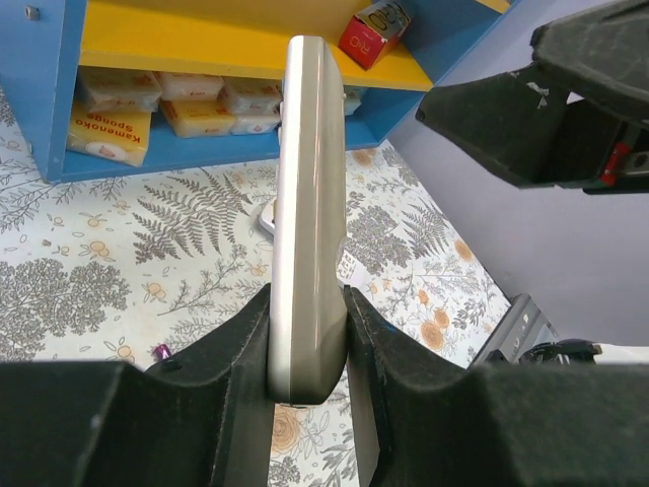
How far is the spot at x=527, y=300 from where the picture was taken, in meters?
Approx. 0.711 m.
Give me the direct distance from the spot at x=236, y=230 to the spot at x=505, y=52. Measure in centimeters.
Approx. 51.3 cm.
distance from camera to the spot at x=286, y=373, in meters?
Approx. 0.101 m.
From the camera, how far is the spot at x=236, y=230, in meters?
Approx. 0.433 m.
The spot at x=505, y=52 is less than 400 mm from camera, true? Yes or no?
No.
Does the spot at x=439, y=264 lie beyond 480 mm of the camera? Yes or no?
Yes.
